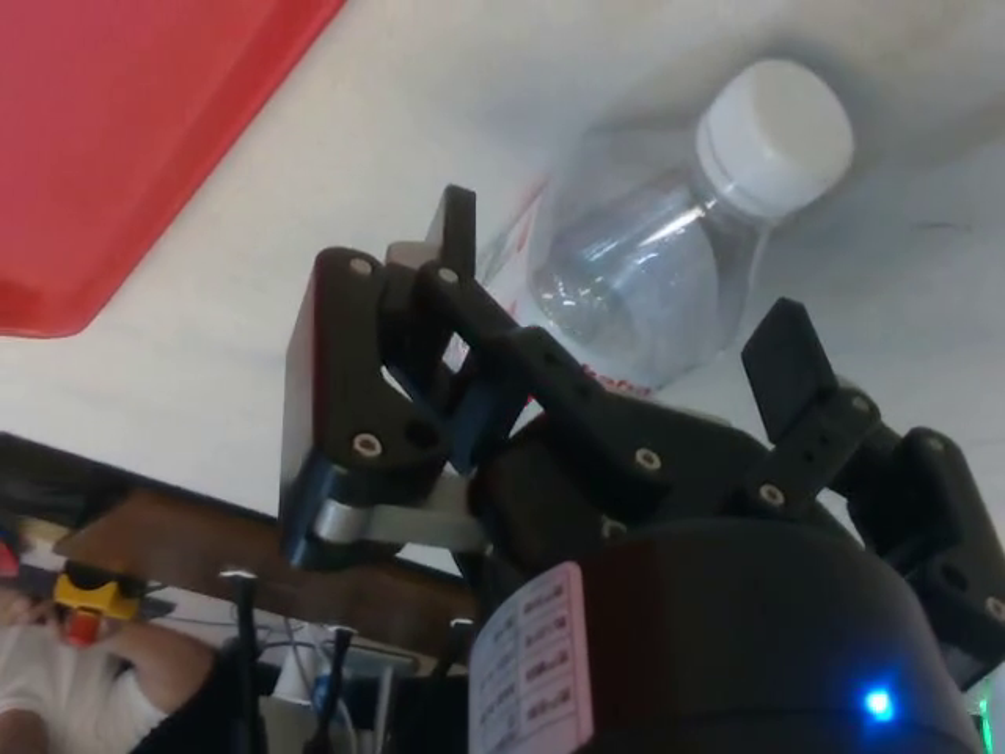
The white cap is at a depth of 205 mm.
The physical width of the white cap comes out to 34 mm.
